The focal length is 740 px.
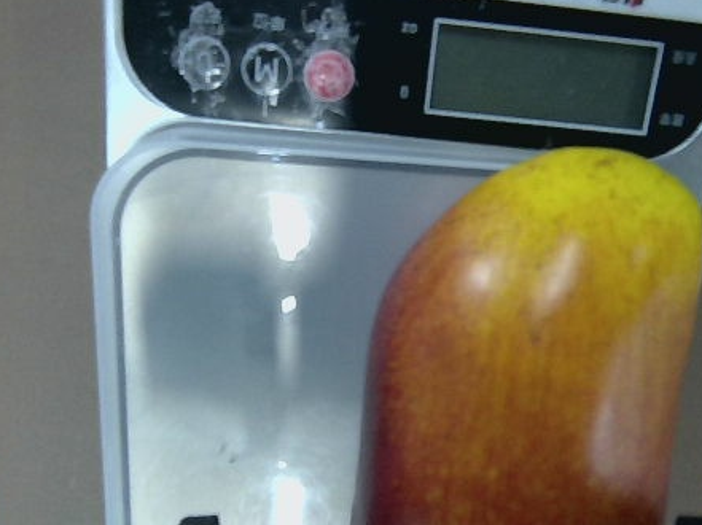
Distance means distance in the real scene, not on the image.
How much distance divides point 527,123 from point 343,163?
45 millimetres

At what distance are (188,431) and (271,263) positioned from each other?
50 millimetres

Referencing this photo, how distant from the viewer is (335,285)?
17.8 cm

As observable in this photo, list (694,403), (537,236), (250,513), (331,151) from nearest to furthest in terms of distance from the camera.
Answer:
(537,236), (331,151), (250,513), (694,403)

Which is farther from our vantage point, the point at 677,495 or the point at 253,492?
the point at 677,495

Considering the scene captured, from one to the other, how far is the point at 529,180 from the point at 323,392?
0.08m

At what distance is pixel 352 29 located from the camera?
0.17 meters

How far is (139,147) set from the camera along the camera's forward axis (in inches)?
6.77

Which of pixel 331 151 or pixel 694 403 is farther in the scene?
pixel 694 403

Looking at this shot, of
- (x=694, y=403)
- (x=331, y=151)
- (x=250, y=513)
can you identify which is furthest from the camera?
(x=694, y=403)

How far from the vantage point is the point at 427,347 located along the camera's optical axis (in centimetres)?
13.7

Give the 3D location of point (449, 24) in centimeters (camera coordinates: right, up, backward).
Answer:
(2.3, 5.4, -17.0)

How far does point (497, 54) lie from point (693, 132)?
0.170 feet

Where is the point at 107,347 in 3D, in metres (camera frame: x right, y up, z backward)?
(-0.060, -0.021, -0.183)

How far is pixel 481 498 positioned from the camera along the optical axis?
0.449 feet

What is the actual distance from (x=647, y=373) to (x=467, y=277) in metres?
0.04

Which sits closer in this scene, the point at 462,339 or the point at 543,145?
the point at 462,339

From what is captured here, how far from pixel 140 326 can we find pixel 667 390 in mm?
120

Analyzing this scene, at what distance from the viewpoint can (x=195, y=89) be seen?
0.17 m

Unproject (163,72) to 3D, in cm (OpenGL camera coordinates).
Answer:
(-4.3, 4.4, -17.4)

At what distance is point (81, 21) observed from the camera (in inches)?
7.48

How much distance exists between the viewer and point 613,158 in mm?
142

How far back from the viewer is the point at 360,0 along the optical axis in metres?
0.17
